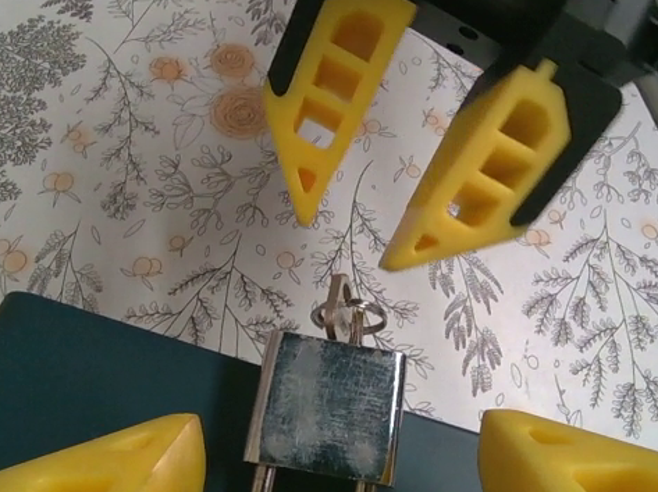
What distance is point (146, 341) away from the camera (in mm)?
123

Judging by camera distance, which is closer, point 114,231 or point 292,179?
point 292,179

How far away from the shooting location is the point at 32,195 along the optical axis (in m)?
0.276

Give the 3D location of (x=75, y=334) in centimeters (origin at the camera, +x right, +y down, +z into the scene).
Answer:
(-5.7, 2.0, 12.2)

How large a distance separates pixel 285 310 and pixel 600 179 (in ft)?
0.652

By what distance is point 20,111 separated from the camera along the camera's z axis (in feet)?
0.980

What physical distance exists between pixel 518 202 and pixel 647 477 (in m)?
0.076

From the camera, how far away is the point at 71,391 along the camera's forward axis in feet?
0.382

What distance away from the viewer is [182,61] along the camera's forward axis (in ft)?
1.069

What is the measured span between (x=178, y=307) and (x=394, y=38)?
0.575ft

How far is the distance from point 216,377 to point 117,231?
17.5cm

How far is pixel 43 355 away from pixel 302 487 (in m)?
0.064

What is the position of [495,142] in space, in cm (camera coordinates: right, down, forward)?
(4.0, -2.5, 12.8)

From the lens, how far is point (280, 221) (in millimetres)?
282

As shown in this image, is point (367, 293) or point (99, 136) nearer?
point (367, 293)

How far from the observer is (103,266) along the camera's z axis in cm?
26.2

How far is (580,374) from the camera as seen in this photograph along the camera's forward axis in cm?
25.8

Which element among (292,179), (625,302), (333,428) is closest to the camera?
(333,428)

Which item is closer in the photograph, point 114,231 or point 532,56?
point 532,56

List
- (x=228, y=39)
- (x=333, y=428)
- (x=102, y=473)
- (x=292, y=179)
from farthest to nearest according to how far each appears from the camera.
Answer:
(x=228, y=39)
(x=292, y=179)
(x=333, y=428)
(x=102, y=473)

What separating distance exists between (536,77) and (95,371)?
0.119 m

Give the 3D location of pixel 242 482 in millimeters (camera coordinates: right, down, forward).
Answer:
(-17, 48, 110)

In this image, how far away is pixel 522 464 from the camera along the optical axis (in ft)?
0.242
